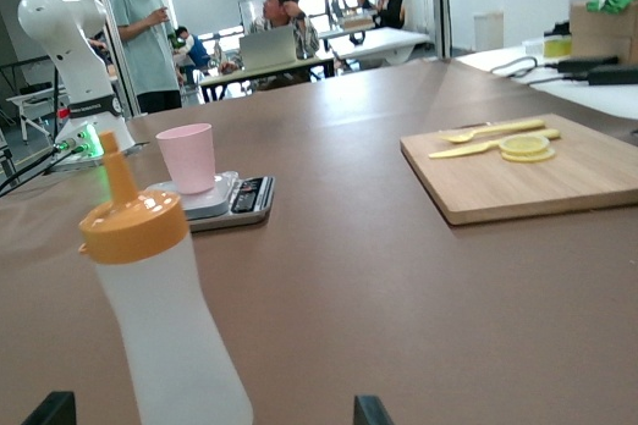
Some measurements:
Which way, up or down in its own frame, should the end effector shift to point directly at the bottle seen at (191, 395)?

down

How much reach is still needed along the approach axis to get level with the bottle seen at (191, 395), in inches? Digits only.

3.7

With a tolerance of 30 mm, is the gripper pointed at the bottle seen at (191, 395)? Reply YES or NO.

NO.

